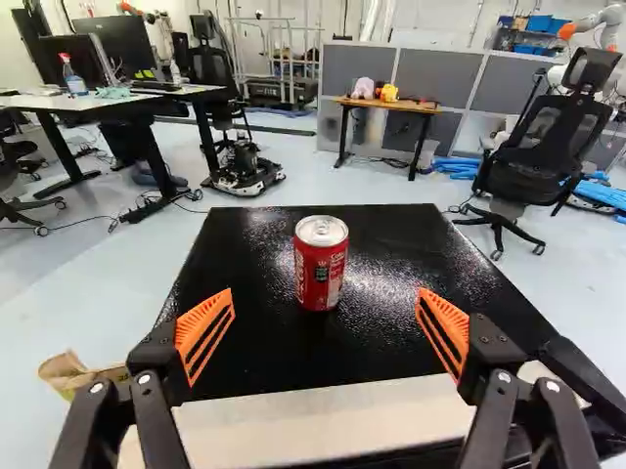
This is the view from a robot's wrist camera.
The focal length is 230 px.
In camera coordinates, pixel 336,232 has a depth of 24 cm.
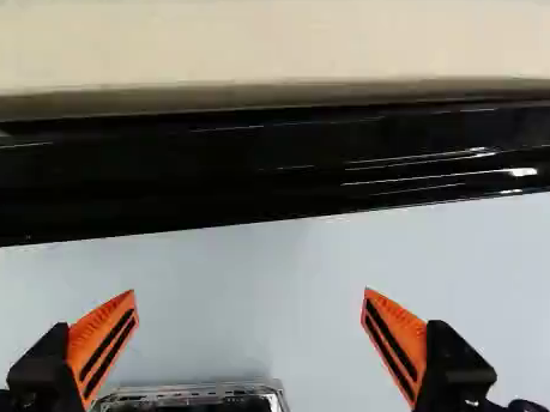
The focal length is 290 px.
In camera coordinates, pixel 435,298 has a depth of 100 cm.
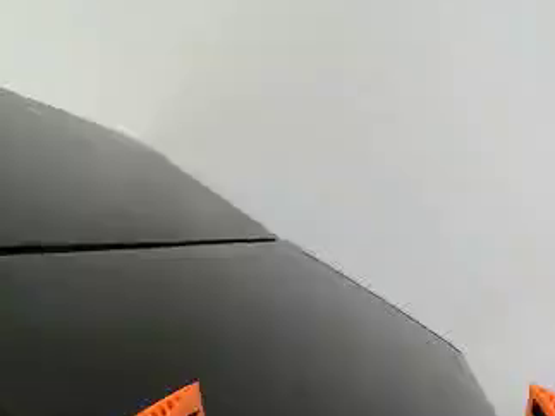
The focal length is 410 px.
In camera coordinates, pixel 428,52 has a depth of 88 cm.
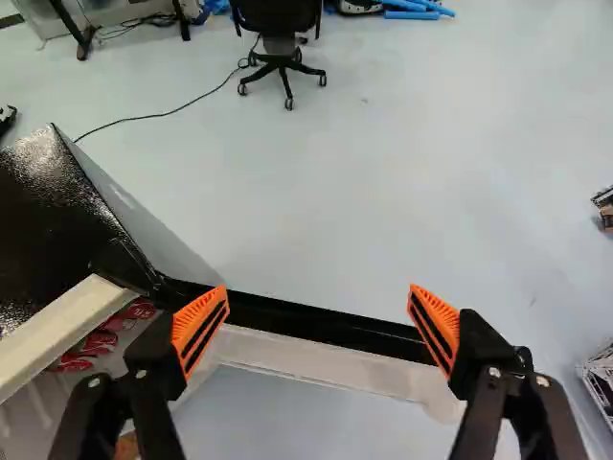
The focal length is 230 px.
In camera coordinates, pixel 427,125 has a depth of 161 cm.
